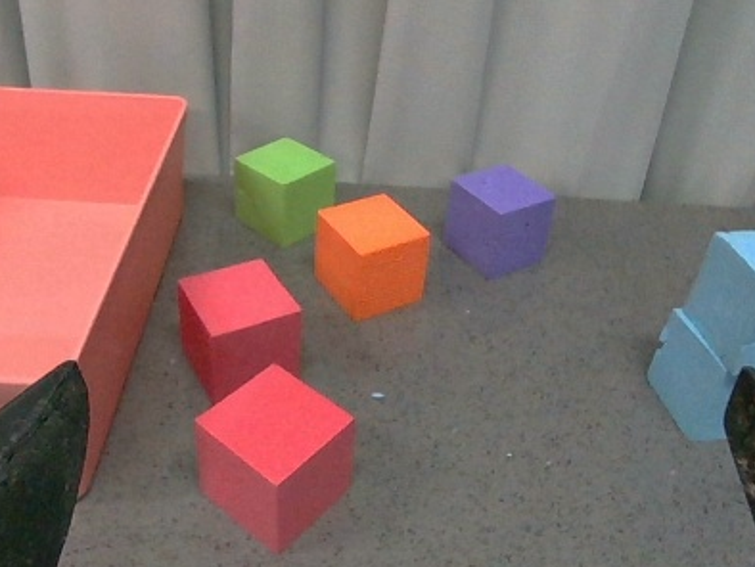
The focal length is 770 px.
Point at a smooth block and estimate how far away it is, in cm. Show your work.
Pixel: (274, 447)
Edges: (221, 505), (327, 399)
Apparent span = √((327 - 221)² + (505 - 399)²) = 150 px
Real span ≈ 7.9 cm
Distance = focal length × real span / apparent span = 770 × 7.9 / 150 = 40.6 cm
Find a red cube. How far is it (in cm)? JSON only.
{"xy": [240, 318], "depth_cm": 45.6}
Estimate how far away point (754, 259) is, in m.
0.420
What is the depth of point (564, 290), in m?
0.600
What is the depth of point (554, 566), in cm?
39.6
